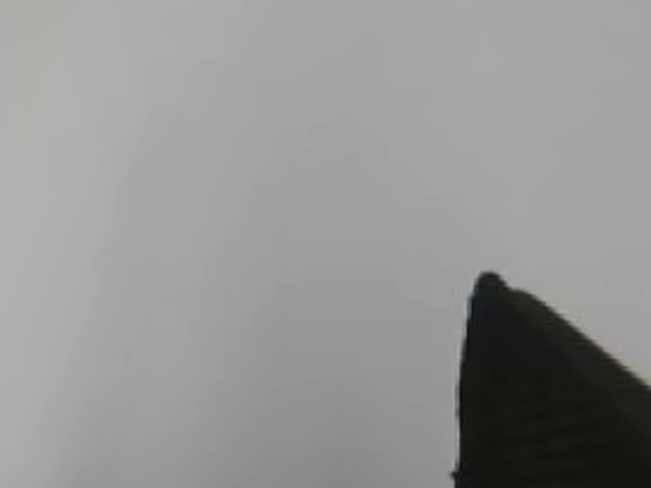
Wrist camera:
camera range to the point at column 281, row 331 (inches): 14.7
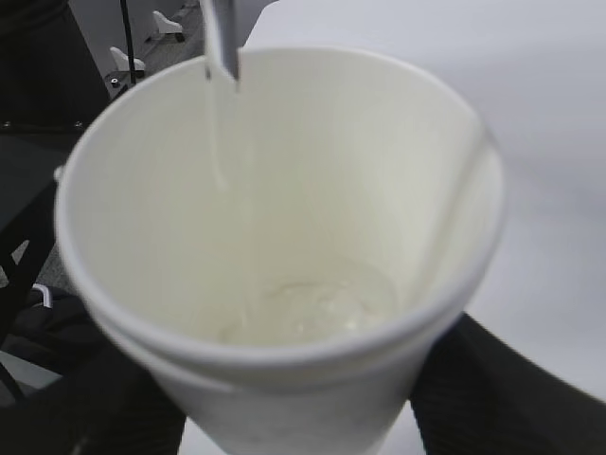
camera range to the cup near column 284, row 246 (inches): 5.6
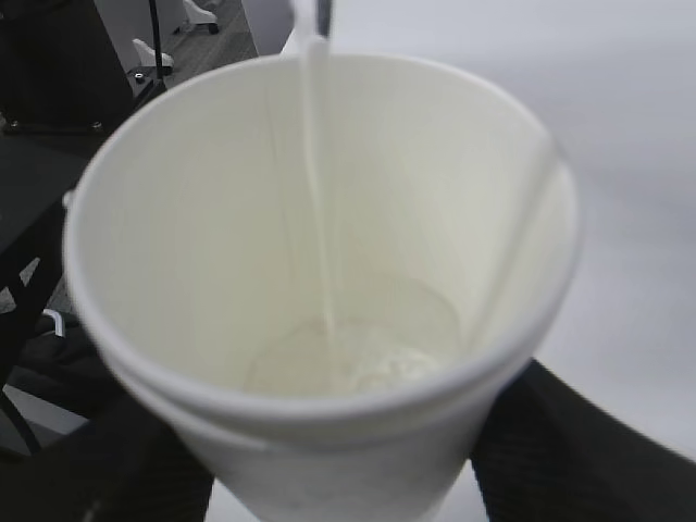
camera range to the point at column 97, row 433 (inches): 3.0
